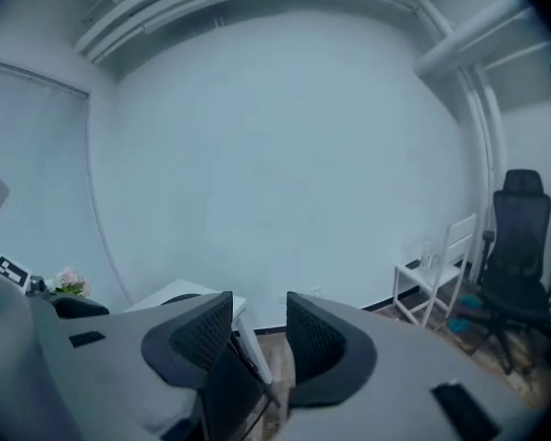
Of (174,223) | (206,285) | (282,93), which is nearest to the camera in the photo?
(282,93)

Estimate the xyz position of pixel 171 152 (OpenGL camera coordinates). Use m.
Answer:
(-0.726, 0.480, -0.878)

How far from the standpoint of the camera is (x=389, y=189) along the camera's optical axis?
96.6 cm

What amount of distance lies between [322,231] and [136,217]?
4.753 feet

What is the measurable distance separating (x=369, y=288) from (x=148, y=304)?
1551 mm

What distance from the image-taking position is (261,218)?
98.5cm

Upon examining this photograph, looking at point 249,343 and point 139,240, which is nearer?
point 249,343

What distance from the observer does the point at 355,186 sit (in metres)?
0.957

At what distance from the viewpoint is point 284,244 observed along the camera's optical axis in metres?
1.024

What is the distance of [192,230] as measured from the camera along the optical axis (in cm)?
99.2

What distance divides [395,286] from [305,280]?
0.843 metres

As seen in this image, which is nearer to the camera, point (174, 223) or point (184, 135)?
point (184, 135)

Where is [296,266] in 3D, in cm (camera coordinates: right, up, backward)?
(14.9, -32.2, -105.8)

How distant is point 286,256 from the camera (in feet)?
3.418

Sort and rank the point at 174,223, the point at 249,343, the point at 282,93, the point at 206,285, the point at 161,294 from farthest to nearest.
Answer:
1. the point at 206,285
2. the point at 174,223
3. the point at 282,93
4. the point at 161,294
5. the point at 249,343

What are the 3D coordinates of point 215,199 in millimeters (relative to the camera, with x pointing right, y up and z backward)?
(-397, 140, -954)

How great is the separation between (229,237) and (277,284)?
0.487 meters

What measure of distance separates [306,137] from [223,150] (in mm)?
538

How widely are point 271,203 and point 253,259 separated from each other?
40.7cm

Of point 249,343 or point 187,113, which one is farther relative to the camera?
point 187,113

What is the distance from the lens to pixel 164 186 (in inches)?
36.39

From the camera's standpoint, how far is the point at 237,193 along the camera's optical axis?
3.116 ft

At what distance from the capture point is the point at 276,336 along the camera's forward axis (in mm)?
1148
